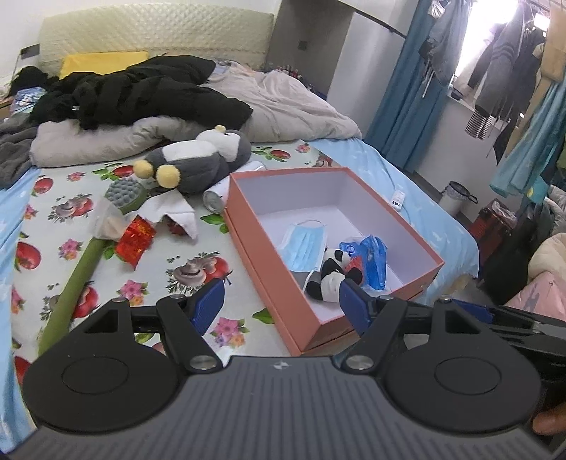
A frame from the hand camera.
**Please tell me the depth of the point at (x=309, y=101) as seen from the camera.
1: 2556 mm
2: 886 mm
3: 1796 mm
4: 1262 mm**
4

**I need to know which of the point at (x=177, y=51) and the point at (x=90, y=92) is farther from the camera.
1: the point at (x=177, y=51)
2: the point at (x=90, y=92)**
1

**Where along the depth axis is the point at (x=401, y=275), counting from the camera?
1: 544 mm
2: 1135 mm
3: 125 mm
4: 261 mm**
1

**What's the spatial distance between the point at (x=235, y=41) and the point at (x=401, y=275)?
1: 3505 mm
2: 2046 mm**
2

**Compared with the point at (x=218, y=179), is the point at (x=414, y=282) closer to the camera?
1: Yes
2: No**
1

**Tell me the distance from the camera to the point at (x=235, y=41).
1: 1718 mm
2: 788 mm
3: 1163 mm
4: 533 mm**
1

